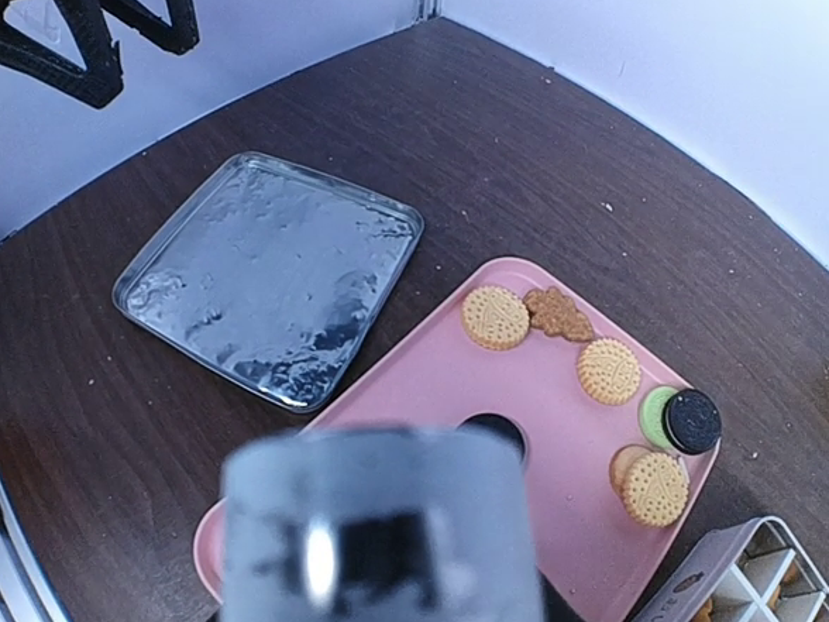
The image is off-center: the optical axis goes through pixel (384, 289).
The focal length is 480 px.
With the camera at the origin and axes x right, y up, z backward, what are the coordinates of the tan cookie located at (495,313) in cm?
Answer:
(7.5, -1.7, -32.0)
